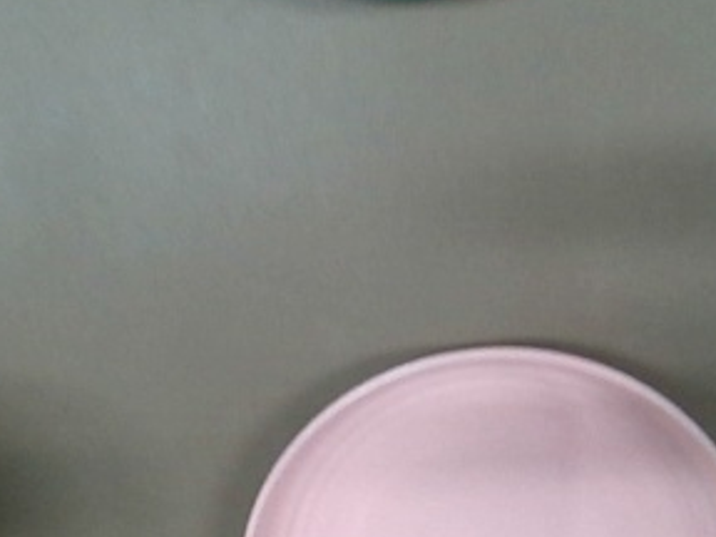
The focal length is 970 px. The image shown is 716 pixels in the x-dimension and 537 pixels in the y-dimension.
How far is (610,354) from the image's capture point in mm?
361

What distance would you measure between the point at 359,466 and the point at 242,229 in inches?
3.99

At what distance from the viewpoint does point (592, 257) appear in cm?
35.7

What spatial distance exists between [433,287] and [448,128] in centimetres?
5.8

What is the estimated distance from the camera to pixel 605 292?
1.176 feet

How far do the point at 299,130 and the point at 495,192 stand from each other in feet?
0.25

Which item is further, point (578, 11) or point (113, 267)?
point (113, 267)

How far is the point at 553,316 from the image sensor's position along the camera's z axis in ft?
1.19

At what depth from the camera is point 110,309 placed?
37.6 centimetres

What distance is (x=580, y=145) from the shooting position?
13.88 inches

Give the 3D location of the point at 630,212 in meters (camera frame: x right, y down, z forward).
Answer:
(0.100, -0.020, 0.354)

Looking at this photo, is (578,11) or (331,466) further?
(331,466)

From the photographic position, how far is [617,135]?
0.35 m

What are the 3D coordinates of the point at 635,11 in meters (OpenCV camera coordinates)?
(0.097, -0.089, 0.345)

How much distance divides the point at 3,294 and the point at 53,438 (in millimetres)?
60

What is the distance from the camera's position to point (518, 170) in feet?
1.17

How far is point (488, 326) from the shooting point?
1.195 ft

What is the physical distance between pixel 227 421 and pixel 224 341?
3.2 cm

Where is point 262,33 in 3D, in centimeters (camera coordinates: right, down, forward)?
(-3.4, -8.3, 35.7)

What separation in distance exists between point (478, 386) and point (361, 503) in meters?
0.07

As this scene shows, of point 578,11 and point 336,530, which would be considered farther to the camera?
point 336,530
